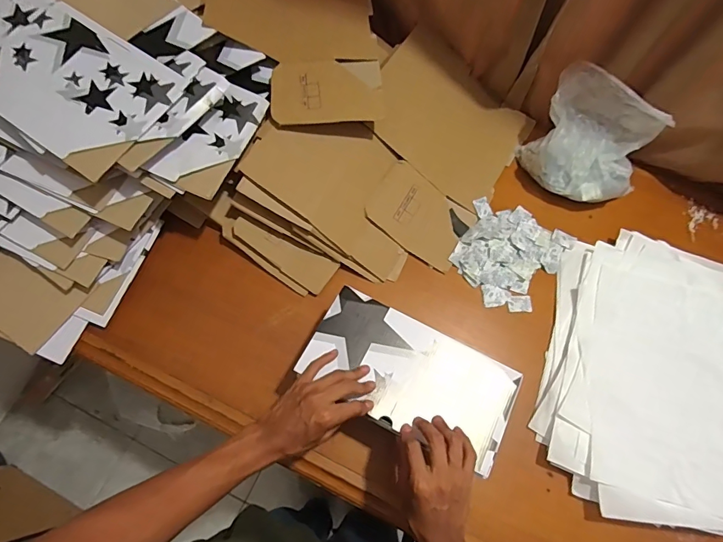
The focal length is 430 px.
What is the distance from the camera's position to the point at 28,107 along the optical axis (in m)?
0.628

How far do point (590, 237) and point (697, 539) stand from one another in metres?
0.481

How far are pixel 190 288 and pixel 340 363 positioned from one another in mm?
307

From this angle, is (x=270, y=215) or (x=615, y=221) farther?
(x=615, y=221)

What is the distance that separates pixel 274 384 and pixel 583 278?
1.799 feet

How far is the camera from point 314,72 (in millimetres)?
753

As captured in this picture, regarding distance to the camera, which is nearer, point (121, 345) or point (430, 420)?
point (430, 420)

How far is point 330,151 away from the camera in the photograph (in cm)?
74.7

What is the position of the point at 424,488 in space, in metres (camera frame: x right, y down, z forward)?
(0.069, 0.243, 0.483)

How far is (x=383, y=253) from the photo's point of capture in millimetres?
763

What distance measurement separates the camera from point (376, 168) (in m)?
0.772

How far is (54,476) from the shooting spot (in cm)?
133.7

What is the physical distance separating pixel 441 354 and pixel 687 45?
58.8 cm

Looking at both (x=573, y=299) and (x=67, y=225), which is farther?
(x=573, y=299)

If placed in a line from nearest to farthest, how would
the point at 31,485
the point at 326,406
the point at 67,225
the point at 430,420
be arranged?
the point at 326,406, the point at 430,420, the point at 67,225, the point at 31,485

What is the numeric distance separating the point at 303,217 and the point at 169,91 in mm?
271

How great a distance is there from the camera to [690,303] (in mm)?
730

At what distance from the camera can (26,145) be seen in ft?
2.116

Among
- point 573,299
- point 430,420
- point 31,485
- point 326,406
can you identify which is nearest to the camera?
point 326,406

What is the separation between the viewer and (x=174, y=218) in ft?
2.518

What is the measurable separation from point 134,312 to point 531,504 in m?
0.698

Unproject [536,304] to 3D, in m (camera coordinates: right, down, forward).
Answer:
(0.300, 0.057, 0.749)

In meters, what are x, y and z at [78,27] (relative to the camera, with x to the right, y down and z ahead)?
(-0.445, -0.383, 0.668)
